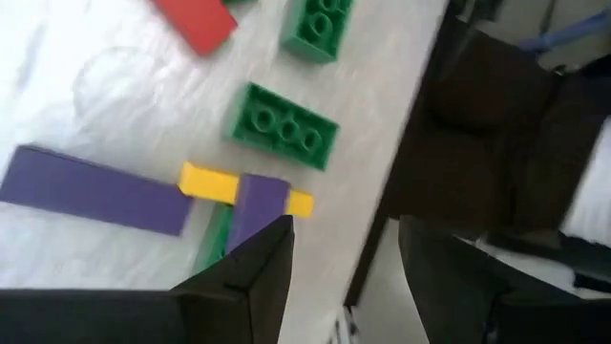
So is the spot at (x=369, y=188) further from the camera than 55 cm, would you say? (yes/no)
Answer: No.
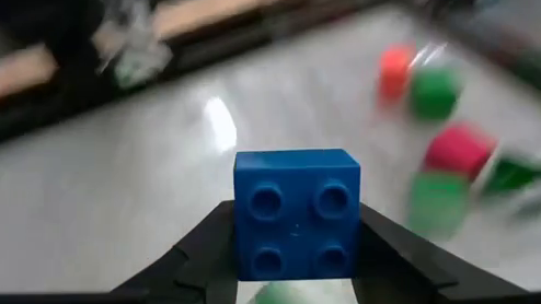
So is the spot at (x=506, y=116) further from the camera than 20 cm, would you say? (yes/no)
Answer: Yes.
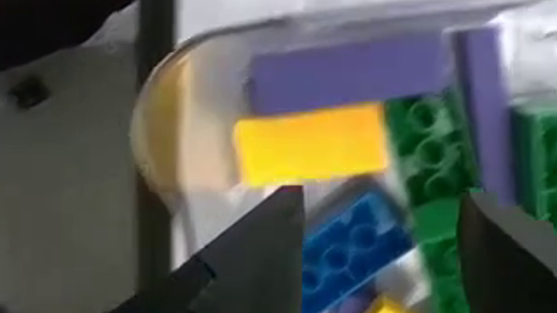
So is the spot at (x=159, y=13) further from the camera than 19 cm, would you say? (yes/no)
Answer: Yes.
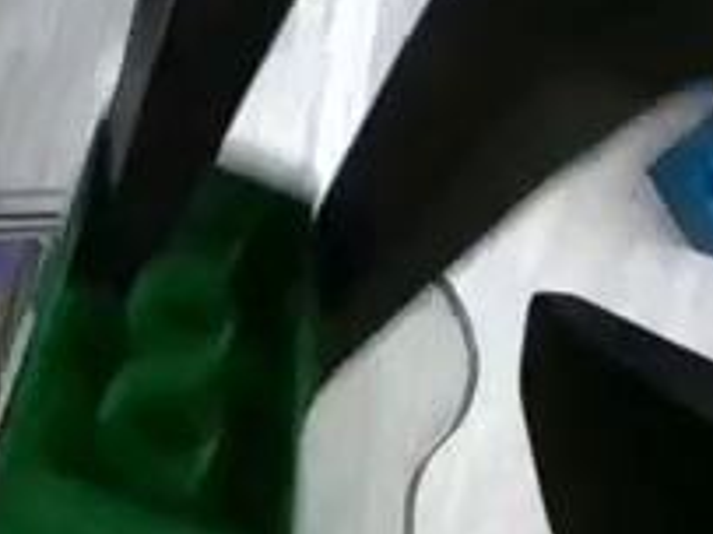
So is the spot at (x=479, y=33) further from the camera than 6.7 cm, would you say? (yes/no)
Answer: Yes.
